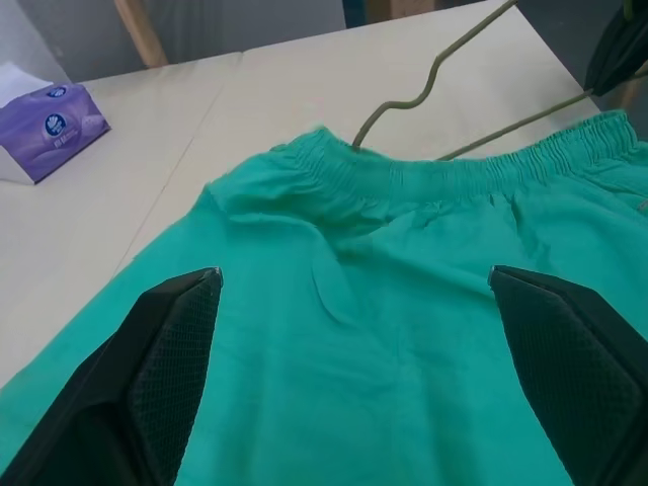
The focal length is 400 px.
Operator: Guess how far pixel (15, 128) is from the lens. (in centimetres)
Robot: 41.6 cm
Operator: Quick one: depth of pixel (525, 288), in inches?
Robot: 3.5 in
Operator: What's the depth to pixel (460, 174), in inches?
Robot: 10.3 in
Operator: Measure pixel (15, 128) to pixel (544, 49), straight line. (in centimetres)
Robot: 56.0 cm
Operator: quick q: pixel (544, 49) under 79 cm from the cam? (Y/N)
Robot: Y
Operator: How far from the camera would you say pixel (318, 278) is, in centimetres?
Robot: 22.3 cm
